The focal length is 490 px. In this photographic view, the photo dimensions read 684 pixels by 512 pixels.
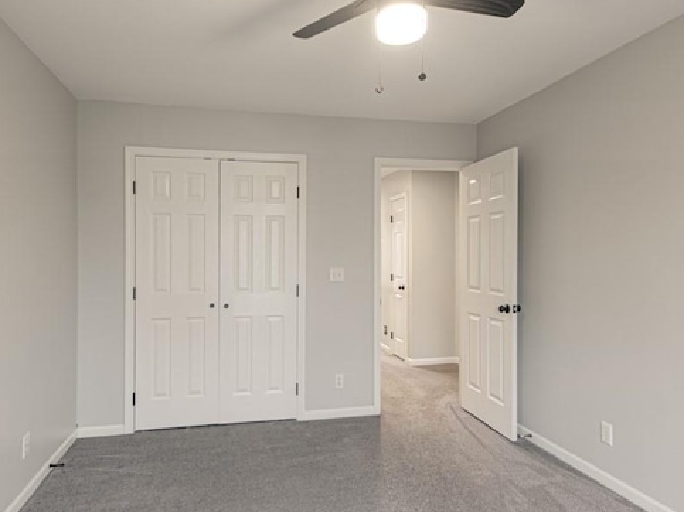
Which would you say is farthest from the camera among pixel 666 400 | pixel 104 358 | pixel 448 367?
pixel 448 367

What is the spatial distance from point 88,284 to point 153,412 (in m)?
1.04

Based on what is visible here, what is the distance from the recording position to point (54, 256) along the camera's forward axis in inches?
118

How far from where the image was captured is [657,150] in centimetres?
244

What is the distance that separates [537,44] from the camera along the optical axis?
264cm

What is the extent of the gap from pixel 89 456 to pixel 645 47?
398cm

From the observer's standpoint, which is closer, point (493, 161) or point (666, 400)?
point (666, 400)

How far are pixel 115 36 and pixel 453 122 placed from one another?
8.56ft

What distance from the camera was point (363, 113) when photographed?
12.6 feet

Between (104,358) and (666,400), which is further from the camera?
(104,358)

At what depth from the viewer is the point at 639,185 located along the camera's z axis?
254 centimetres

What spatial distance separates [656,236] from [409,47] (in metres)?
1.60

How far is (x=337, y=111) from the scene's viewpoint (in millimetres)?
3766

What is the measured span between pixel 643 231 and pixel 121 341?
11.1 feet

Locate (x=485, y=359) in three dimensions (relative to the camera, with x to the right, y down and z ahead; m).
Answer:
(1.09, 0.79, 3.68)

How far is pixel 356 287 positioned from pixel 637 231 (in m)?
2.02

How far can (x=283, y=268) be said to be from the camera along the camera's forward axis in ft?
12.5

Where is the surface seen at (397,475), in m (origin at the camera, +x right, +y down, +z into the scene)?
(0.33, 1.29, 2.83)

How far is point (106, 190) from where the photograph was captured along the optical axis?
3521 millimetres

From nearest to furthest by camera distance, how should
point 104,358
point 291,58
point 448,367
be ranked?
point 291,58 < point 104,358 < point 448,367

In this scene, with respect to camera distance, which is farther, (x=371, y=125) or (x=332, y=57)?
(x=371, y=125)

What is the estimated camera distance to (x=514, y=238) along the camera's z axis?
3.32 meters

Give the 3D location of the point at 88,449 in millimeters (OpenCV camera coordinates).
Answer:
(-1686, 1289, 3226)
